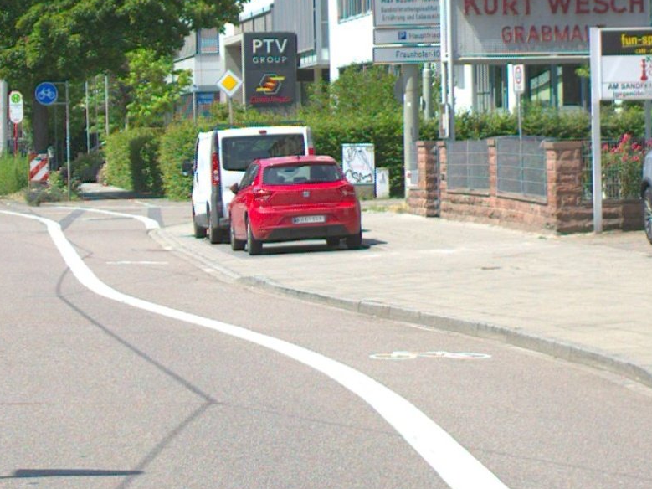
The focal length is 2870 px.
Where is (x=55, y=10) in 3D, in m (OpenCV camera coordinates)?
(-7.49, -6.45, 79.32)

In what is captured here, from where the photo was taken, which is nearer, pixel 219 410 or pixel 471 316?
pixel 219 410

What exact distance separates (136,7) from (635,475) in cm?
6656

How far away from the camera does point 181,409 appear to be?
54.6 feet

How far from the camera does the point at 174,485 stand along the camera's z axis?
42.4 ft

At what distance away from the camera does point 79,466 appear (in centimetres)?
1361

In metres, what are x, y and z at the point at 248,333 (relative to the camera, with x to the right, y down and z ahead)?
(-0.66, 0.75, 24.35)

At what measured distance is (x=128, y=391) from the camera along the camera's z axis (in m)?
18.0

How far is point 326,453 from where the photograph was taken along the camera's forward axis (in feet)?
47.0

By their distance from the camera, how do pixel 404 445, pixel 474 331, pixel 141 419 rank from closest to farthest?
pixel 404 445 → pixel 141 419 → pixel 474 331

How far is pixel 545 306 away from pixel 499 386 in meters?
7.60

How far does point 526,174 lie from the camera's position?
46.1 m

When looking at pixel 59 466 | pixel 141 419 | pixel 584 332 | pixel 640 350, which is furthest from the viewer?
pixel 584 332

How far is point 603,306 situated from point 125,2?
5458 centimetres

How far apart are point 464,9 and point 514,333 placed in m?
36.3

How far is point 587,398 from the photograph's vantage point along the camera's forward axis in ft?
58.0

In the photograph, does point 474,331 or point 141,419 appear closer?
point 141,419

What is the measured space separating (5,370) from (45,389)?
162 centimetres

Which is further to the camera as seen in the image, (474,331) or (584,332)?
(474,331)

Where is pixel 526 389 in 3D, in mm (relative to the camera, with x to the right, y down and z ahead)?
(1280, 922, 18426)

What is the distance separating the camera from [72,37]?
77593 millimetres

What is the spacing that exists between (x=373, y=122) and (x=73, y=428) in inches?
2189

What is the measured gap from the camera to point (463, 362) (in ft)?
68.7
